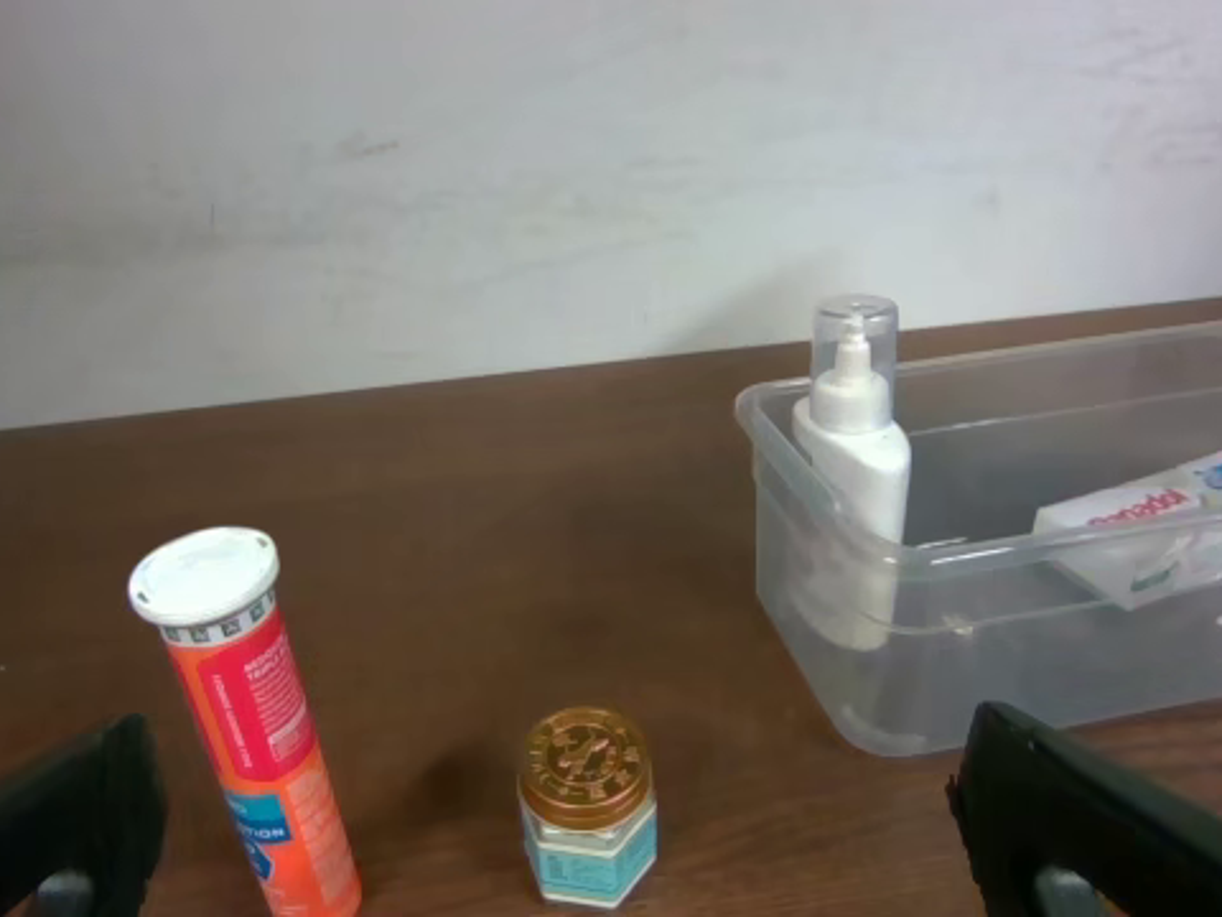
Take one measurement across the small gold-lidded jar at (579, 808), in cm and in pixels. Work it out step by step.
True span ≈ 3.8 cm
Edge pixels: (524, 813), (653, 803)
Span in the image = √((653 - 524)² + (813 - 803)²) = 129 px
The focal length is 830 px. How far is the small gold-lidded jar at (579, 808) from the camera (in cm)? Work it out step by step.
Depth = focal length · true span / span in the image = 830 · 3.8 / 129 = 24.4 cm
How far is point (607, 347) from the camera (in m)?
0.631
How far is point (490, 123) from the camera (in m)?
0.544
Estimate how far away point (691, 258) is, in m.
0.606
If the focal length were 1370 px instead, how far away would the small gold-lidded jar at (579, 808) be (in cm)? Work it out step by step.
Depth = focal length · true span / span in the image = 1370 · 3.8 / 129 = 40.4 cm
